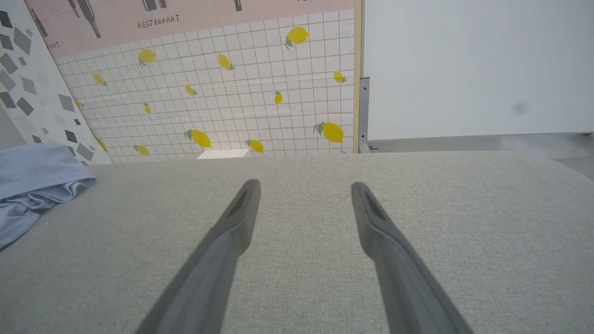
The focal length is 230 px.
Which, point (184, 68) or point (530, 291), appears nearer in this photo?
point (530, 291)

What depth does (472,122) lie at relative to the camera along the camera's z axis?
39.07 inches

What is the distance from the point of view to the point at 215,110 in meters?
0.947

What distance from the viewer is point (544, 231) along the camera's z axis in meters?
0.230

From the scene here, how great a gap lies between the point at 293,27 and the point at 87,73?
91.3cm

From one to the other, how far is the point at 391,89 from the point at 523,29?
1.620 feet

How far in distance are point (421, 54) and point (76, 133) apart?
1650 mm

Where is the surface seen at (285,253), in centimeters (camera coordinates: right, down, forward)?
(-1.3, 9.1, 23.8)

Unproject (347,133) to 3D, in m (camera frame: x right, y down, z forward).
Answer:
(0.198, -0.128, 0.908)

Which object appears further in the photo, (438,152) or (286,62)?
(286,62)

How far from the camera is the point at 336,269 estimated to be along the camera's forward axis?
214mm

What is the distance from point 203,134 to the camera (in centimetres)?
101.4

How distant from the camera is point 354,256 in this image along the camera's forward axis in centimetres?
22.4

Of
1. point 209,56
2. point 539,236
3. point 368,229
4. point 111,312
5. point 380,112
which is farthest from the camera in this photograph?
point 380,112

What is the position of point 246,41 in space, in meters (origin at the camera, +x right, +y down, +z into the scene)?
(-0.179, -0.437, 0.794)

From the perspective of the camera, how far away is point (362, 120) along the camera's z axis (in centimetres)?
104.7

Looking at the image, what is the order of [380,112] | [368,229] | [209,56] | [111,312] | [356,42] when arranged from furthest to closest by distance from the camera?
[380,112], [209,56], [356,42], [111,312], [368,229]

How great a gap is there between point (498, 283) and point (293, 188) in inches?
9.56

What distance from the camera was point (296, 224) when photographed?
27.2cm

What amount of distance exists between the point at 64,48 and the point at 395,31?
4.408 ft

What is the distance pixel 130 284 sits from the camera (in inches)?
8.92

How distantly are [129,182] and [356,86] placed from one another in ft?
2.386

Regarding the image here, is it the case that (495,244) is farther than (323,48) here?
No
